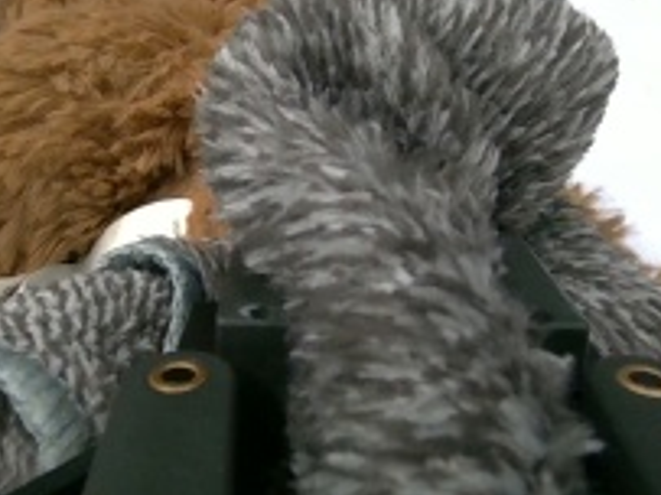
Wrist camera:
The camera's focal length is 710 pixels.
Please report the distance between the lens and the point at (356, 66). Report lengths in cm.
8.8 centimetres
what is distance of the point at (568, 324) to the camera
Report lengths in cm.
8.3 centimetres
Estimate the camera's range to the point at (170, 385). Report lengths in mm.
72 millimetres
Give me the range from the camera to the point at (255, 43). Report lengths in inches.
3.6 inches
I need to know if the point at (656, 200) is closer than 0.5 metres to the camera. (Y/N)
Y
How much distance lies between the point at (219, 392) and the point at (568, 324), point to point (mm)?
41 millimetres
